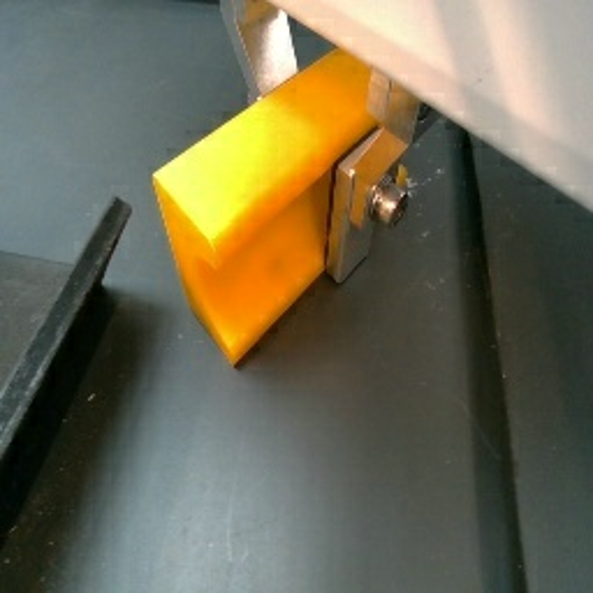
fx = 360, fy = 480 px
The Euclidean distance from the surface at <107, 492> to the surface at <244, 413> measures 4.4 cm.
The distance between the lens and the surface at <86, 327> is 13.5 cm.
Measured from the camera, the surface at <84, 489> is 10.7 cm away.
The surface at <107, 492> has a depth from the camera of 10.7 cm.
